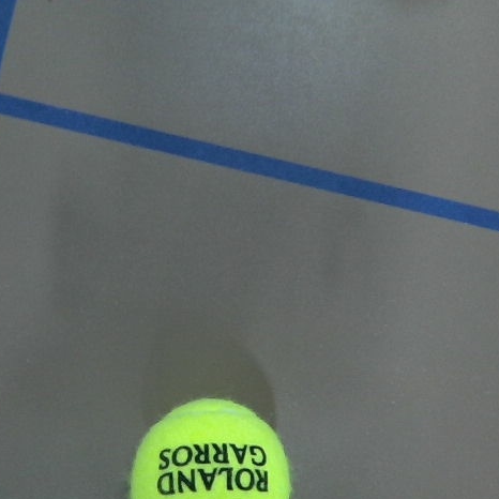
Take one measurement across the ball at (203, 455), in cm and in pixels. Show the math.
Real size ~ 6.3 cm
Endpoints: (136, 455), (285, 455)
Size in pixels = 285 - 136 = 149 px
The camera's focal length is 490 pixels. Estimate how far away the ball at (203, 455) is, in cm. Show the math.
Depth = focal length * real size / size in pixels = 490 * 6.3 / 149 = 20.7 cm
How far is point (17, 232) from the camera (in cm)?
24.7
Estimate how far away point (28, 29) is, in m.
0.25
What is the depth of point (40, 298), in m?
0.25
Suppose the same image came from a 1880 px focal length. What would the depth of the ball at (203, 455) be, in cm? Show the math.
Depth = focal length * real size / size in pixels = 1880 * 6.3 / 149 = 79.5 cm
